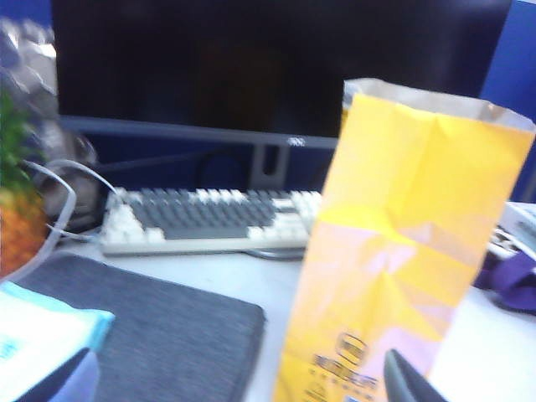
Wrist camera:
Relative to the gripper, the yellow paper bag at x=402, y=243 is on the right.
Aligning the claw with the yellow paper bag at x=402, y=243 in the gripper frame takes 0.08m to the right and 0.05m down.
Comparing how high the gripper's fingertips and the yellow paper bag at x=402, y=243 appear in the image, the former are lower.
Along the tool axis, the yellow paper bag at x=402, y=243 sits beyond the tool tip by 0.12m.
